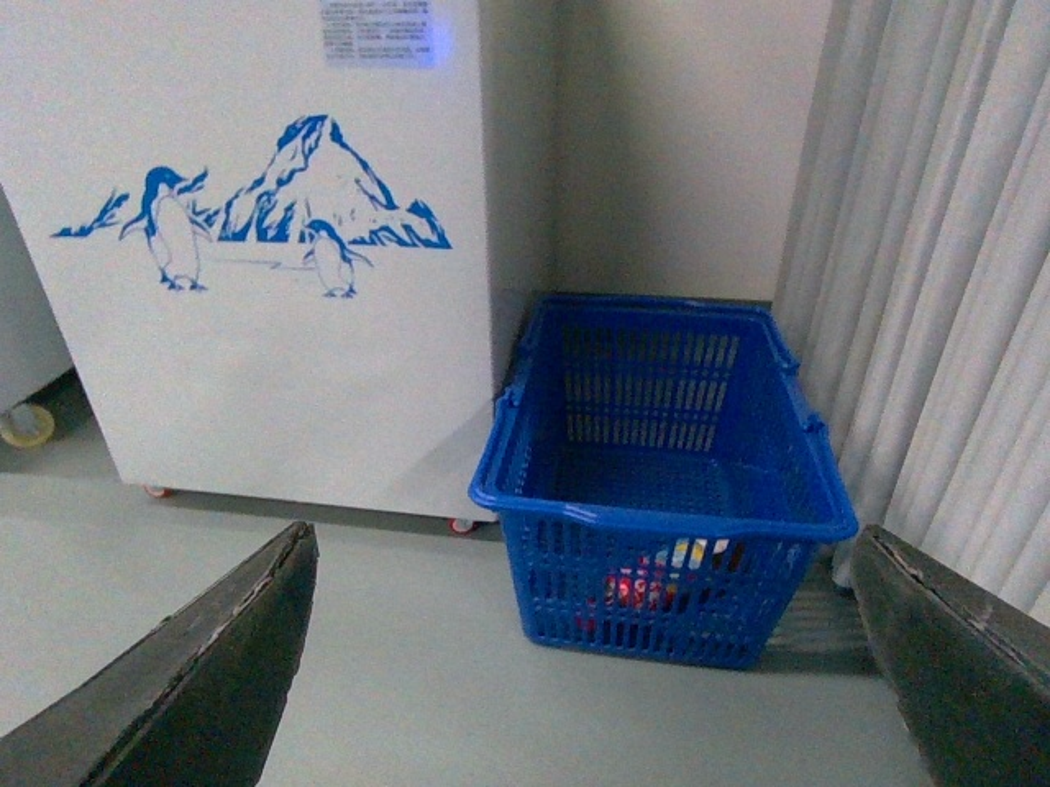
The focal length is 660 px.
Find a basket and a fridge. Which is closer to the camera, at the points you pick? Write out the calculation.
Basket: pixel (691, 479), depth ≈ 96.0 cm
Fridge: pixel (283, 204), depth ≈ 63.3 cm
Comparison: 63.3 < 96.0
Answer: fridge
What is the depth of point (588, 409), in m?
0.99
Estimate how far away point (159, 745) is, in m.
0.07
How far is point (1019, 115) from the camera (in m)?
0.46
